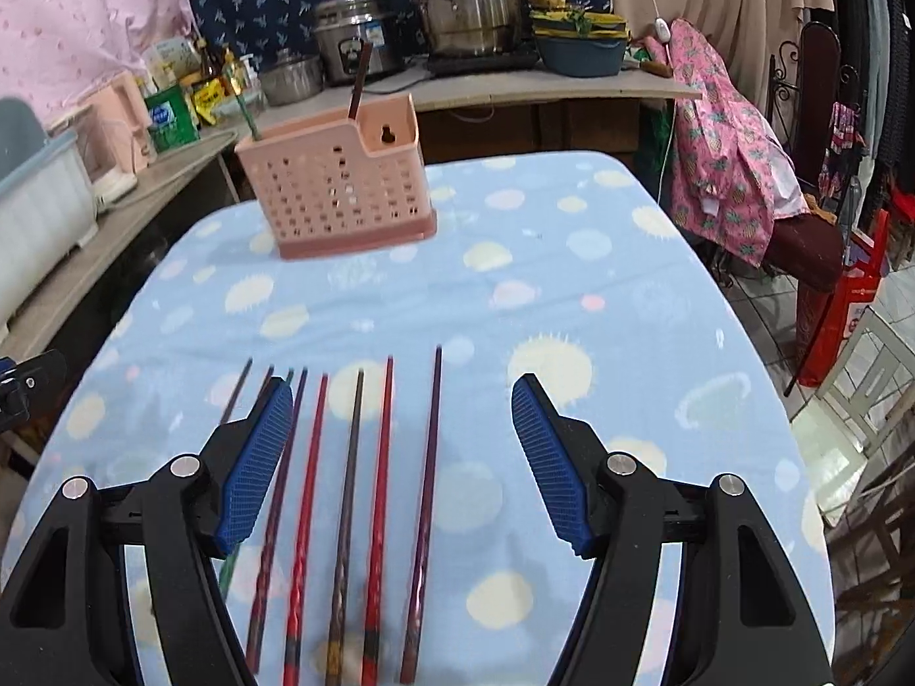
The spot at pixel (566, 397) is 0.0in above the work surface.
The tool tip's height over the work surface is 5.3in.
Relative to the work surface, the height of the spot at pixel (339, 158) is 4.3in.
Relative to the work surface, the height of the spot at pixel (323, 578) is 0.0in.
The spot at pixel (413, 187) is 2.3in above the work surface.
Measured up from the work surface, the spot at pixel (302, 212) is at 2.2in.
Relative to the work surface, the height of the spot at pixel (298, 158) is 4.6in.
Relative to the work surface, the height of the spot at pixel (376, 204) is 1.9in.
